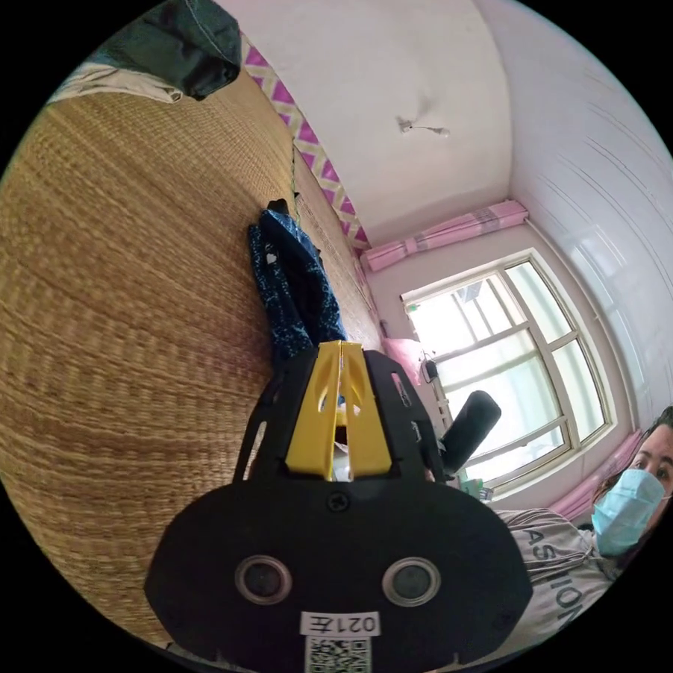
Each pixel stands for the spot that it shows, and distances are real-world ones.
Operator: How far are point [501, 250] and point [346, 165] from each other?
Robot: 2.0 m.
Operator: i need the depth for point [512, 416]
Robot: 1.5 m.
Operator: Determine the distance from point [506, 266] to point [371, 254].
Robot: 1.7 m.
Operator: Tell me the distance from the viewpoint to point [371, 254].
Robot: 2.4 m.
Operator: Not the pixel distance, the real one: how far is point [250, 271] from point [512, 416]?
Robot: 2.4 m.
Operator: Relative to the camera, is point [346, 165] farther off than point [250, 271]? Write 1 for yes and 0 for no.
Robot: 1
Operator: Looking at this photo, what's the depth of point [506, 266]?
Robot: 2.0 m.
